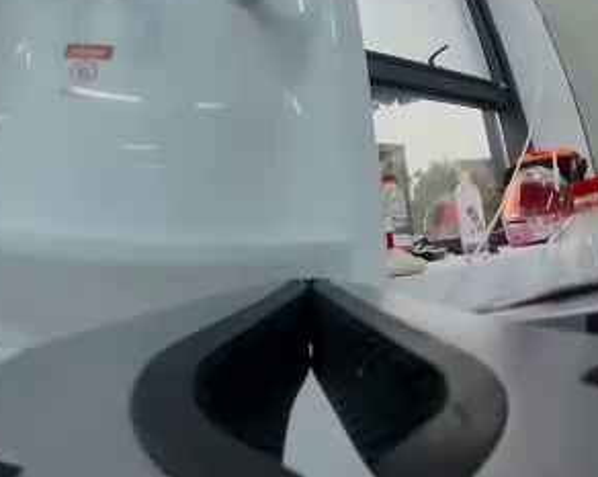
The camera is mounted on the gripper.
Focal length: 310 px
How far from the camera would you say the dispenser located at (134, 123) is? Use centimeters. approx. 16.5 centimeters
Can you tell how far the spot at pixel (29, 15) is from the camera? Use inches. approx. 5.2 inches
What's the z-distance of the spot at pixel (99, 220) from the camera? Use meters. approx. 0.158 meters
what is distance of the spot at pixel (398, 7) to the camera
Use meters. approx. 1.007 meters
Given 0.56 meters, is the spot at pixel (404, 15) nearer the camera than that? no
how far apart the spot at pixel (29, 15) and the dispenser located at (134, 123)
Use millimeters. approx. 118 millimeters
